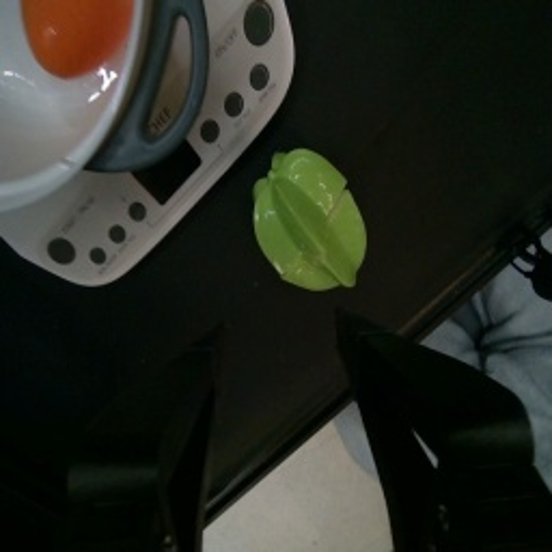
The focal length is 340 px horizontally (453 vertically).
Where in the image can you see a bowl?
[108, 87]

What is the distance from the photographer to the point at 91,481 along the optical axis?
6.8 cm

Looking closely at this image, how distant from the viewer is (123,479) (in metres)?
0.07

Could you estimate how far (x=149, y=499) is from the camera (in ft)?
0.23

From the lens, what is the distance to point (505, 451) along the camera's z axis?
73mm

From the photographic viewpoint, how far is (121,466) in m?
0.07

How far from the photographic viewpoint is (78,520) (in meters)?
0.07

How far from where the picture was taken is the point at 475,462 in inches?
2.86

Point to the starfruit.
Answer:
[313,218]
